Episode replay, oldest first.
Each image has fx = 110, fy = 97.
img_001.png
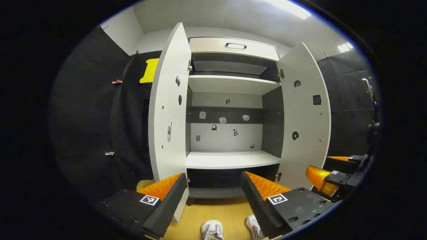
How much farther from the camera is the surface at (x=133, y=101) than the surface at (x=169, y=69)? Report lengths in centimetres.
52.0
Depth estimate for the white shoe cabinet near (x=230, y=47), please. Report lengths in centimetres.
45.8
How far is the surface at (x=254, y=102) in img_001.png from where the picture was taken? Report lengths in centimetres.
74.1
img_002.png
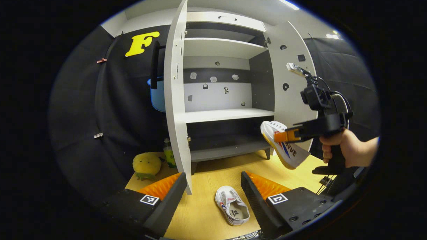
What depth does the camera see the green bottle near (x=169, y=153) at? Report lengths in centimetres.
55.9
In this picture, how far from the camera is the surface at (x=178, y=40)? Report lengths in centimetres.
22.0
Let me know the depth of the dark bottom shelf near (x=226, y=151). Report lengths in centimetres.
51.3
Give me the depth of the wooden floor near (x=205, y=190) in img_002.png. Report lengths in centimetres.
38.6
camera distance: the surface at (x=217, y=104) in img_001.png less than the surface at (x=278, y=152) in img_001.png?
No
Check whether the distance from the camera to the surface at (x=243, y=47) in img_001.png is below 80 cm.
Yes
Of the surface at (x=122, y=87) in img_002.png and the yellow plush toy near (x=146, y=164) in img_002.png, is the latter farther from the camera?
No
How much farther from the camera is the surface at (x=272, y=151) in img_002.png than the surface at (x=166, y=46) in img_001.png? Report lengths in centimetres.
41.6
